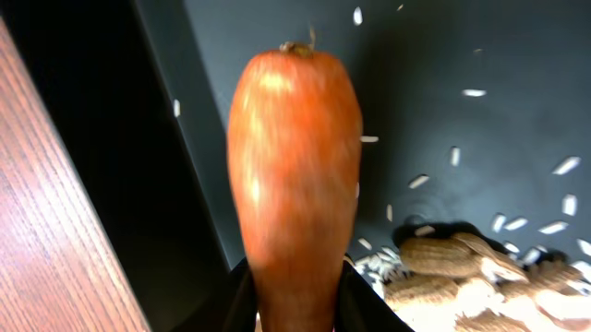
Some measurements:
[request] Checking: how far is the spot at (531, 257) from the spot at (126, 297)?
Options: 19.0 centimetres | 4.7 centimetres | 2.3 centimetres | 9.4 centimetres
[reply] 19.0 centimetres
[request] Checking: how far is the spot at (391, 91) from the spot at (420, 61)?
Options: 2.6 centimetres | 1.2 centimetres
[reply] 1.2 centimetres
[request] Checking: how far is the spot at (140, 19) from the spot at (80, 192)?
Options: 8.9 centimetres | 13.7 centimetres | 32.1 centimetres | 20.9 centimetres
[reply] 8.9 centimetres
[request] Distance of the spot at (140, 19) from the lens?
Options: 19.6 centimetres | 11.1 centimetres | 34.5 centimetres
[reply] 11.1 centimetres
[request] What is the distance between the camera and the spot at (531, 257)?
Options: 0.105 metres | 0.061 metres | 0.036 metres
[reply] 0.105 metres
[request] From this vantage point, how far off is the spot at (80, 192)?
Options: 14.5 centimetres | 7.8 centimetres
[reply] 14.5 centimetres
